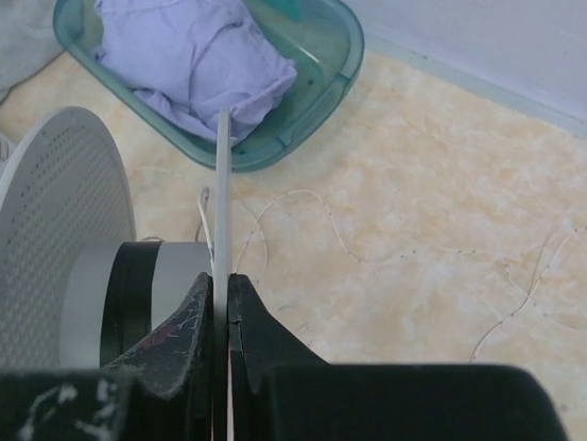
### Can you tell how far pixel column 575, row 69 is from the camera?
approx. 21.0 in

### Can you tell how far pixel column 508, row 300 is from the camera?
approx. 20.2 in

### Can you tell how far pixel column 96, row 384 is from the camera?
approx. 1.2 in

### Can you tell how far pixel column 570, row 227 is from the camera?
approx. 21.0 in

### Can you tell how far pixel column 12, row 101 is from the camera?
approx. 23.5 in

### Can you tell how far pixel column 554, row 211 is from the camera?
approx. 21.3 in

